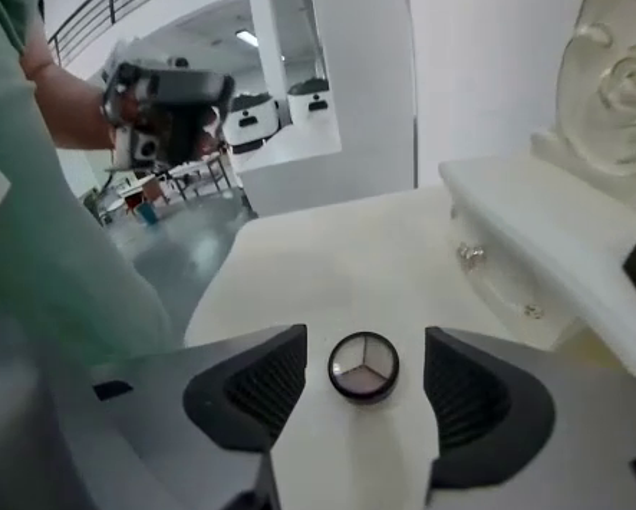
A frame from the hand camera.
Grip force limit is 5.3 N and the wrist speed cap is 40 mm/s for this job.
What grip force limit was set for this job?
5.3 N
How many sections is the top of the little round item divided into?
It's divided into three sections.
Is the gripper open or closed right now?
It's open.
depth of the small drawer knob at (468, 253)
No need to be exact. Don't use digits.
one hundred fifty-three millimetres
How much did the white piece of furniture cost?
I can't tell its price from the photo.
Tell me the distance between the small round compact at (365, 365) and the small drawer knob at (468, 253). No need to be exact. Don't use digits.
one hundred twenty-one millimetres
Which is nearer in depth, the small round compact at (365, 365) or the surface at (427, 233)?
the small round compact at (365, 365)
